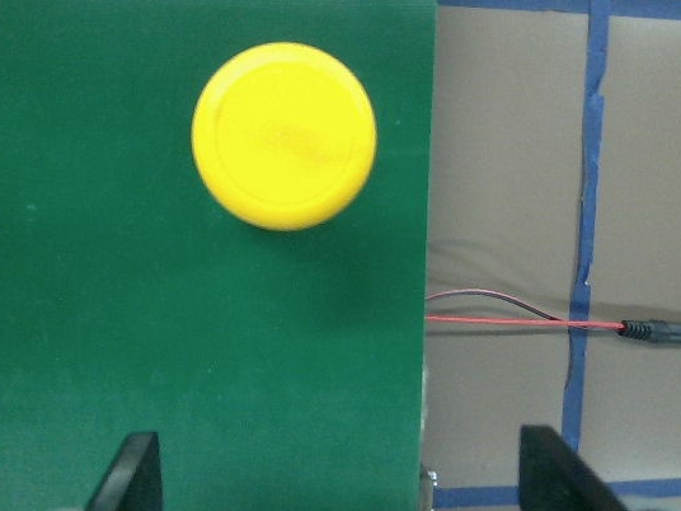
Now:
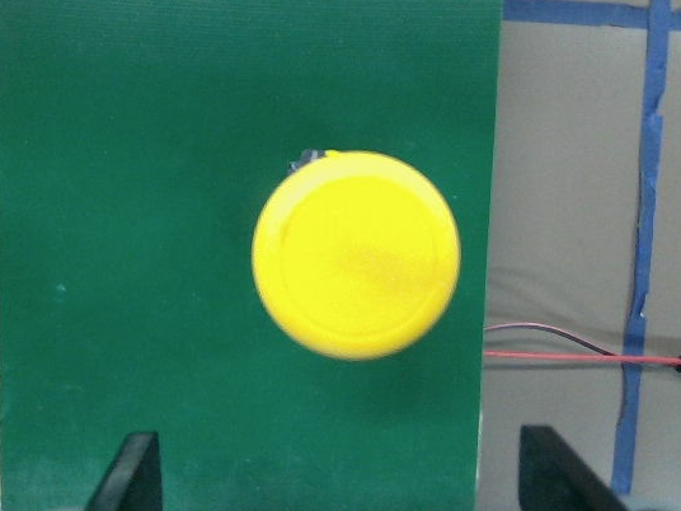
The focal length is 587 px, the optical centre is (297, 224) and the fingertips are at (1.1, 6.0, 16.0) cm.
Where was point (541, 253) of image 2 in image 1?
[488, 224]
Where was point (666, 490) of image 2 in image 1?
[614, 448]
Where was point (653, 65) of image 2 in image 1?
[594, 48]
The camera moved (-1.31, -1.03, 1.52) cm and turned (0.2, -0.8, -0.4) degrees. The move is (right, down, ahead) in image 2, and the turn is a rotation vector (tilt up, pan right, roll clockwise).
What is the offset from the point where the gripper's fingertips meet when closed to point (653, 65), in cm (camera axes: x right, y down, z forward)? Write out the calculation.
In image 1: (594, 48)
Lens distortion: small
Corrected for the turn = (594, 48) rotated by (-0.2, 0.8, 0.4) degrees = (605, 51)
Parallax in x = 605 - 653 = -48 px
Pixels from centre = 605 - 297 = 308 px
Depth = (focal length * move right - pixels from centre * move ahead) / parallax = (587 * (-1.31) - 308 * 1.52) / (-48) = (-768.97 - 468.16) / (-48) = -1237.13 / (-48) = 25.8 cm
Right of the camera = (x - centre x) * depth / focal length = (653 - 297) * 25.8 / 587 = 15.6 cm
Down from the camera = (y - centre y) * depth / focal length = (65 - 224) * 25.8 / 587 = -7.0 cm
From the fingertips = (right, down, depth) - fingertips = (15.6, -7.0, 25.8) - (1.1, 6.0, 16.0) = (14.5, -13.0, 9.8) cm
If I closed now, would that point be between the fingertips? no
